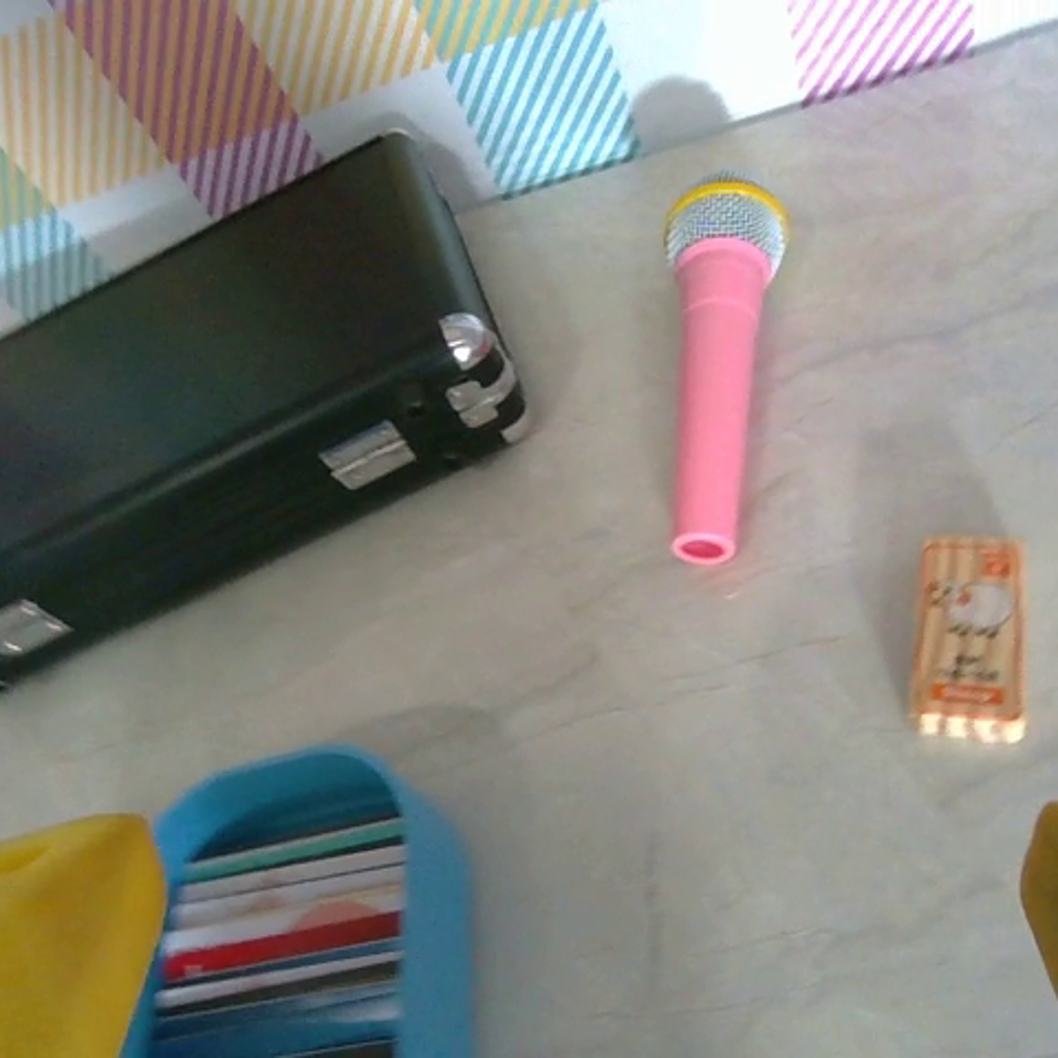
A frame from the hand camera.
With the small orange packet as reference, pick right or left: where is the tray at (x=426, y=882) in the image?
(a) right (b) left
b
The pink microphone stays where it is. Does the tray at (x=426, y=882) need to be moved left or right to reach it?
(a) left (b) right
b
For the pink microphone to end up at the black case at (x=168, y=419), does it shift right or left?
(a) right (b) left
b
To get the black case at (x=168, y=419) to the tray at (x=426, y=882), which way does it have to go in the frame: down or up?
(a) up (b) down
b
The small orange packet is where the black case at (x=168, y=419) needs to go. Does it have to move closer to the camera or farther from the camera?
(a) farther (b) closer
b
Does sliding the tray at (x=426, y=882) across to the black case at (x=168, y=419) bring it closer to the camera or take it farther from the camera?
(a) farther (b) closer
a
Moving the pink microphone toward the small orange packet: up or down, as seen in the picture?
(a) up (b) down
b
